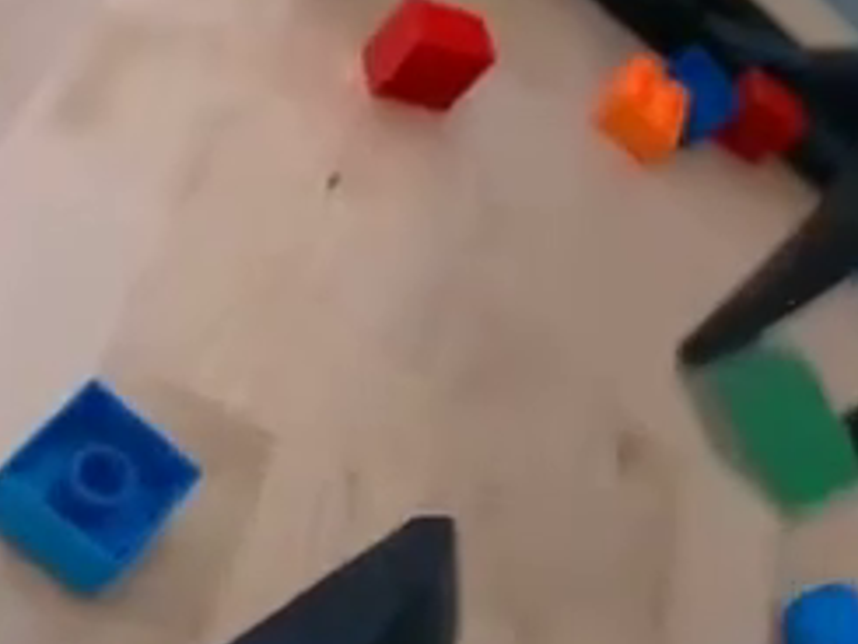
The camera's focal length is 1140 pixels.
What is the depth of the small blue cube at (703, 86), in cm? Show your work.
Actual span ≈ 4.0 cm
Opposite edges: (696, 46), (713, 135)
Span in the image = √((713 - 696)² + (135 - 46)²) = 91 px
Depth = focal length · actual span / span in the image = 1140 · 4.0 / 91 = 50.1 cm
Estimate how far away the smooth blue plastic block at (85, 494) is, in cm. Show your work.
Actual span ≈ 3.7 cm
Opposite edges: (29, 559), (147, 425)
Span in the image = √((147 - 29)² + (559 - 425)²) = 179 px
Depth = focal length · actual span / span in the image = 1140 · 3.7 / 179 = 23.6 cm
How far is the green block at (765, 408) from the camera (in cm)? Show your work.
Actual span ≈ 3.1 cm
Opposite edges: (739, 356), (814, 506)
Span in the image = √((814 - 739)² + (506 - 356)²) = 168 px
Depth = focal length · actual span / span in the image = 1140 · 3.1 / 168 = 21.0 cm
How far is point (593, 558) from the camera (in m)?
0.360
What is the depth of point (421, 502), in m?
0.324
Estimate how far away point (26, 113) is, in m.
0.291
